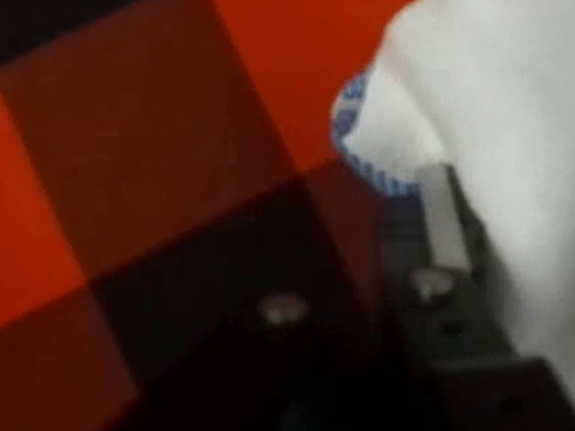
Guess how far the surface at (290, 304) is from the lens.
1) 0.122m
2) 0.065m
1

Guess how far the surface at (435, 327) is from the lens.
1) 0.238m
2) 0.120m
2

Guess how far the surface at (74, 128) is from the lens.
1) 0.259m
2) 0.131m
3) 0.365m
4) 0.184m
4

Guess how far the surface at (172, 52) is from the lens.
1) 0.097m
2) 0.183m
2

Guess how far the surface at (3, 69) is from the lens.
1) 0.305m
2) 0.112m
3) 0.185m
3

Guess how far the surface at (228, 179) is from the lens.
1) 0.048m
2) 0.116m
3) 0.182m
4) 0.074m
3

